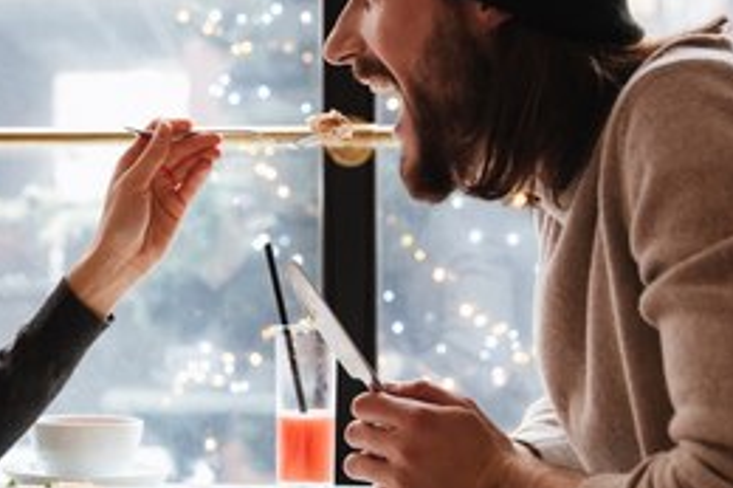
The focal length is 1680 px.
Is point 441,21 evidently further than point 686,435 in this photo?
Yes

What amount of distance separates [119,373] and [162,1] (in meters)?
0.62

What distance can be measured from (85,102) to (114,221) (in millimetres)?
1011

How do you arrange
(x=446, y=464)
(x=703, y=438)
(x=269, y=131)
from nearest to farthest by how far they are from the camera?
(x=703, y=438), (x=446, y=464), (x=269, y=131)

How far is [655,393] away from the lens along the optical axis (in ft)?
4.29

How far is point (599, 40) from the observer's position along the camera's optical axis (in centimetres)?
150

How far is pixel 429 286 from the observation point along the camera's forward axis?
2739 millimetres

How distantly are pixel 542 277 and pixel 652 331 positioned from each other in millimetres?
179

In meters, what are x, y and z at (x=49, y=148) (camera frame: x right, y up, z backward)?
(-0.51, 0.15, -2.66)

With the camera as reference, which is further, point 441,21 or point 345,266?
point 345,266

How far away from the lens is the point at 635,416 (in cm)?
132

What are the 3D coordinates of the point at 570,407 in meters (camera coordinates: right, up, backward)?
(0.17, -0.14, -1.44)

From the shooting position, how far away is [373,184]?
2.69m

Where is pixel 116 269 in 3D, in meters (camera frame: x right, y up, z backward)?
(-0.26, -0.03, -1.75)

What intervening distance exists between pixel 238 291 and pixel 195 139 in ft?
3.07

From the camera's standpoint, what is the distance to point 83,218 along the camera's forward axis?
108 inches

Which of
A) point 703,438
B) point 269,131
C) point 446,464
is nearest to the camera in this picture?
point 703,438

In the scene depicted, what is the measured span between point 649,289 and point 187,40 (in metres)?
1.67

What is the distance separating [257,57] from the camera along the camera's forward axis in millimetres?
2744

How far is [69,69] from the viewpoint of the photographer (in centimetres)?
275

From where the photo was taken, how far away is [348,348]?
5.01 feet

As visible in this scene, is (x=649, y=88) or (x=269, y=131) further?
(x=269, y=131)

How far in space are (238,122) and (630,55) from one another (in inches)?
51.0
